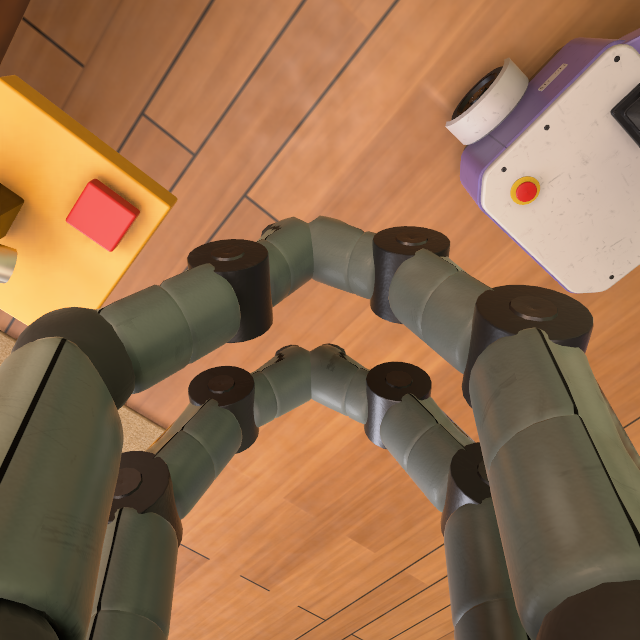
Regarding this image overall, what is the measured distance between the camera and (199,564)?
1781 millimetres

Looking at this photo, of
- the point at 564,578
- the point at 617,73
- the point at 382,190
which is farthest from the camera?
the point at 382,190

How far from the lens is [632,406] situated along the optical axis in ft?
4.521

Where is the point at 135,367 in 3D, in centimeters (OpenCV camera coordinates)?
(-3.0, 0.8, 8.4)

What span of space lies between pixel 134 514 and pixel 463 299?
0.229 feet

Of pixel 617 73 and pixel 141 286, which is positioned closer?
pixel 617 73

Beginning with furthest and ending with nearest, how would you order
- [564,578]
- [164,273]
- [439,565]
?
[439,565]
[164,273]
[564,578]

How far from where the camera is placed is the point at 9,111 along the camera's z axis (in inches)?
12.24

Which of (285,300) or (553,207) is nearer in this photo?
(553,207)

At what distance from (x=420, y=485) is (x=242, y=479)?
1.545 m

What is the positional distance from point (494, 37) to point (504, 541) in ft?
3.626

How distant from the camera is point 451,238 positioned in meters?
1.163

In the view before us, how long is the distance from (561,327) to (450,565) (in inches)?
1.84

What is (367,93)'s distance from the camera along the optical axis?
102.0cm

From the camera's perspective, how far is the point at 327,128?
3.463ft

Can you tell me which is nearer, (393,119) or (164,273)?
(393,119)

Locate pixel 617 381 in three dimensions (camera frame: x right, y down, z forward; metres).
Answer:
(0.771, 0.159, 1.340)

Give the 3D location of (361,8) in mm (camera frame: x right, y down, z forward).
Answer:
(76, -572, 949)

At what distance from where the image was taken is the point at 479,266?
119.4 cm

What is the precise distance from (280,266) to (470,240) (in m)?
1.124

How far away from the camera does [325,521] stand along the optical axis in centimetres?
164.8

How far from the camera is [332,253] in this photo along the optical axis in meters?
0.114

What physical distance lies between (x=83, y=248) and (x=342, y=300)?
0.923m
